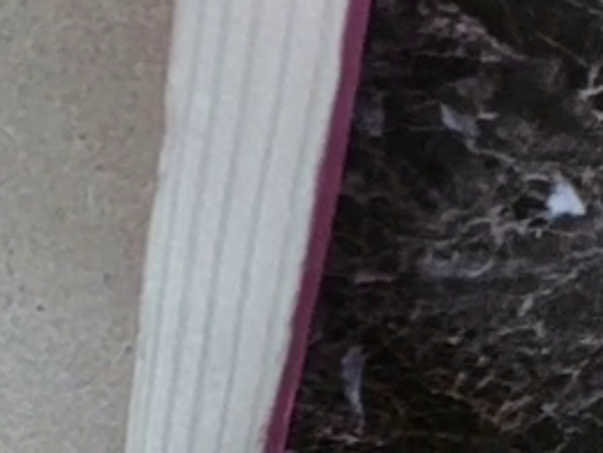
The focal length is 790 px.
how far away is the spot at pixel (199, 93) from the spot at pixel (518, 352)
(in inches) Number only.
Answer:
1.8
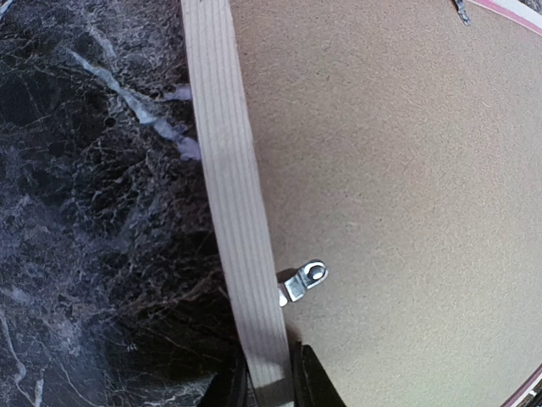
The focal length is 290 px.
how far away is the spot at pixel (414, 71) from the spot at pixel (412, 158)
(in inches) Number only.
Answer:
1.5
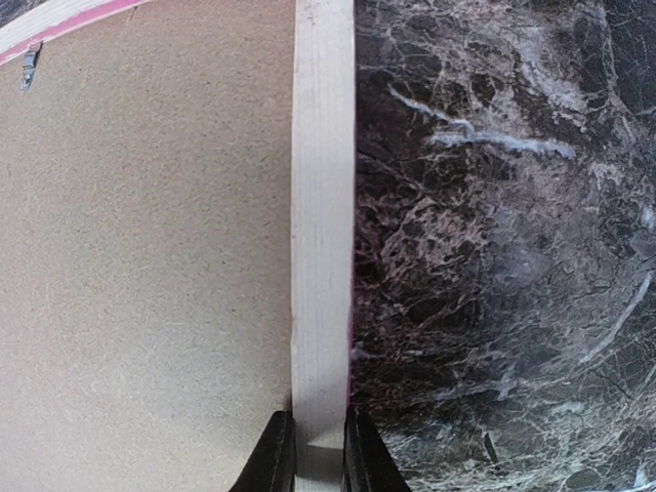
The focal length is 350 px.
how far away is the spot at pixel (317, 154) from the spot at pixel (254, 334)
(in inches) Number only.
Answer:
2.1
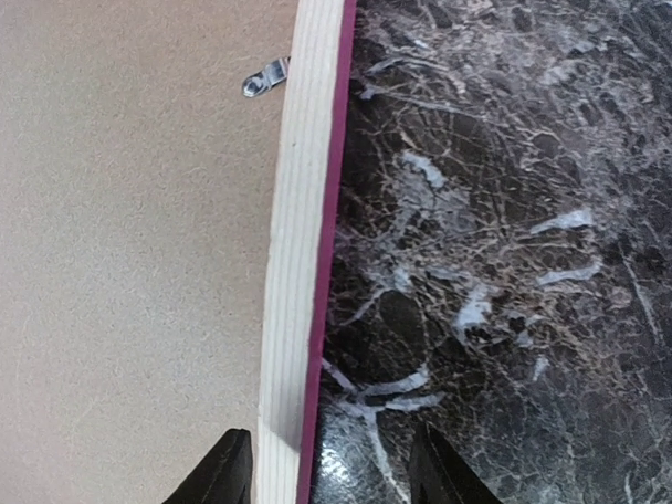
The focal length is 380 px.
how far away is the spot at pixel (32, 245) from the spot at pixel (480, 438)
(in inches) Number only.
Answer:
8.0
